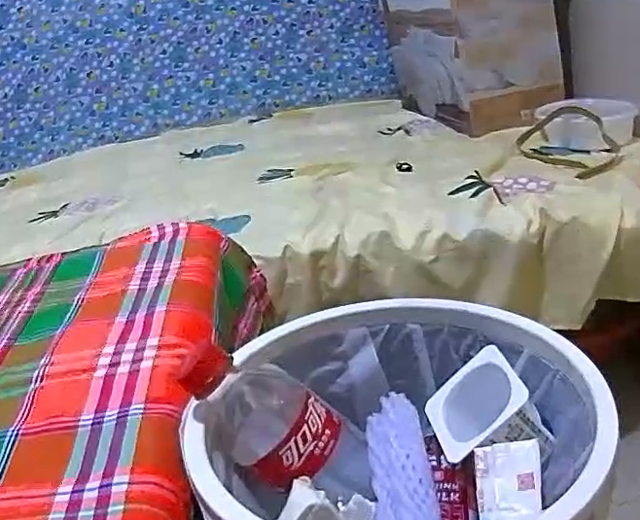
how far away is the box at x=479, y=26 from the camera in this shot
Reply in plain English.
From where the picture was taken, the box at x=479, y=26 is about 125.8 cm away.

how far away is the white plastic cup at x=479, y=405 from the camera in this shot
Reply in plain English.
From where the picture was taken, the white plastic cup at x=479, y=405 is about 34.0 cm away.

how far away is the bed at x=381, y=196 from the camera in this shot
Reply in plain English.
From where the picture was taken, the bed at x=381, y=196 is about 90.4 cm away.

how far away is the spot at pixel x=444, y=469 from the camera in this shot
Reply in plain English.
From where the picture was taken, the spot at pixel x=444, y=469 is about 32.4 cm away.

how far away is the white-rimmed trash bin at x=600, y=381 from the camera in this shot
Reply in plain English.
From where the picture was taken, the white-rimmed trash bin at x=600, y=381 is about 31.1 cm away.

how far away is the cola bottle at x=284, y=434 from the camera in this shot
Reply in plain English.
From where the picture was taken, the cola bottle at x=284, y=434 is about 30.8 cm away.

